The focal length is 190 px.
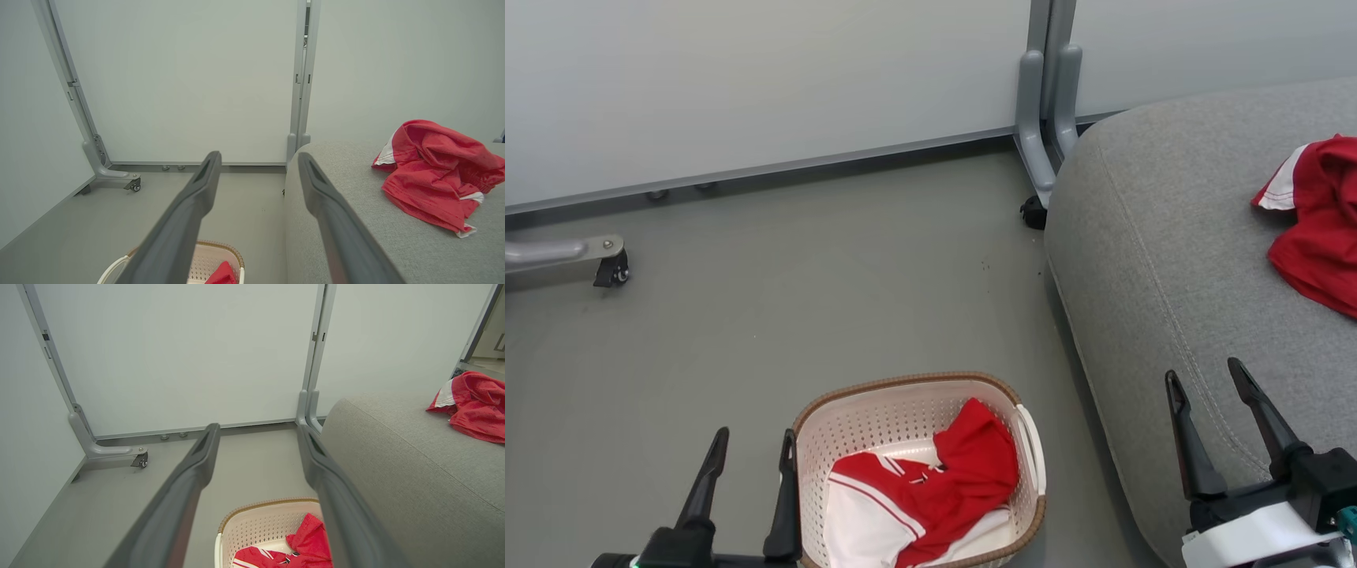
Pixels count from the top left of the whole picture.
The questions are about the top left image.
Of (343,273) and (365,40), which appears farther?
(365,40)

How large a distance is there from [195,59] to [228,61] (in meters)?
0.133

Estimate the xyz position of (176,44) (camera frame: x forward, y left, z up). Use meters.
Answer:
(0.762, 0.301, 0.390)

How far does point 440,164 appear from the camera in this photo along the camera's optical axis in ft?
0.916

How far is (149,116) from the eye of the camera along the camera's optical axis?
35.25 inches

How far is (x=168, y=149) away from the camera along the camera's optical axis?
37.98 inches

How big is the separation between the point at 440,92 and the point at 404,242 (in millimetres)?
858

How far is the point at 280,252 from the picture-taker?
617mm

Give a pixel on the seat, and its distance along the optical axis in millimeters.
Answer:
(346, 183), 374 millimeters

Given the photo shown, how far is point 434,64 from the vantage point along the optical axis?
2.408ft

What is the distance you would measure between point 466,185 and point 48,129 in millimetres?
1148

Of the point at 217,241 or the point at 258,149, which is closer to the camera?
the point at 217,241

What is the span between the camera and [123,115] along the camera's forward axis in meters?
0.897

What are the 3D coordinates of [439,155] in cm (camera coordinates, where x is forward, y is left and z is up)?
(28.5, -28.6, -2.0)

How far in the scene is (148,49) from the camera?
77.3 cm

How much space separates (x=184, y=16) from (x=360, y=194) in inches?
32.20

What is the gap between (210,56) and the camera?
30.59 inches

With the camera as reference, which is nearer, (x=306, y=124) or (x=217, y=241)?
(x=217, y=241)
